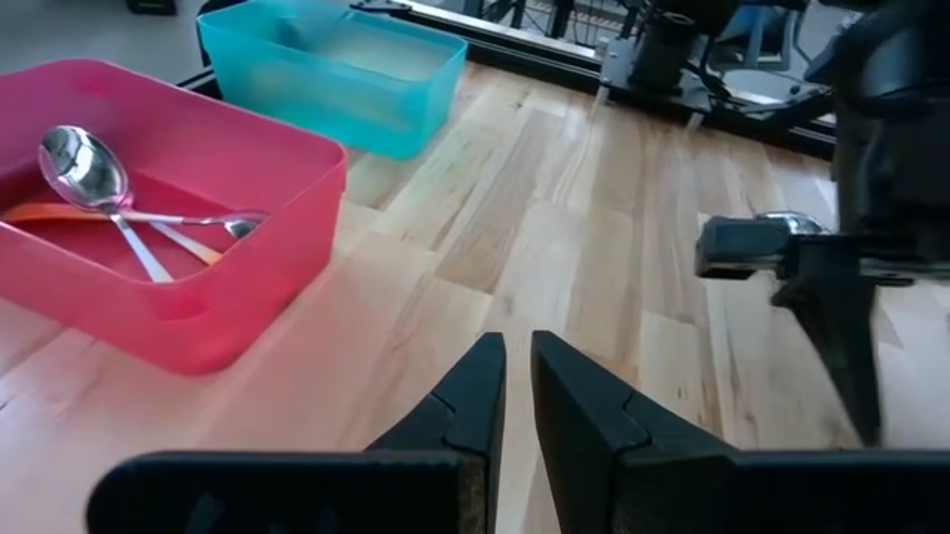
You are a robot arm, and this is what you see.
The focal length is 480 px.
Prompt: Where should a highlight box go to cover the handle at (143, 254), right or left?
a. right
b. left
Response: b

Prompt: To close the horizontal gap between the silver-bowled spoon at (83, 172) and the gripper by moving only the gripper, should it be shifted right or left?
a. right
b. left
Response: b

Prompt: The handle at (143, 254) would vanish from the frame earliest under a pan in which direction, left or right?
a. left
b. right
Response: b

